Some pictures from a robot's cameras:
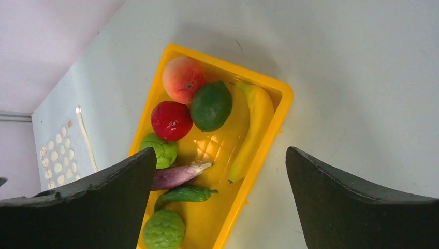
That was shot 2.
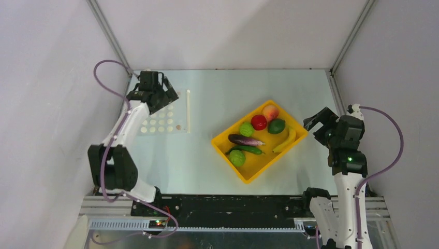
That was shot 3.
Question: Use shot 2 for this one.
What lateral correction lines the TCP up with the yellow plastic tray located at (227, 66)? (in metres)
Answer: Right: 0.010 meters

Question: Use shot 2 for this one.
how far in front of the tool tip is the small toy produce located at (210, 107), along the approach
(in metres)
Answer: 0.154 meters

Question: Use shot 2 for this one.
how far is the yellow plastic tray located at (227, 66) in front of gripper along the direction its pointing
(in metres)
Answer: 0.186 meters

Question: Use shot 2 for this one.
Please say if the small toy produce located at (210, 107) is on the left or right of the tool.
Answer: Left

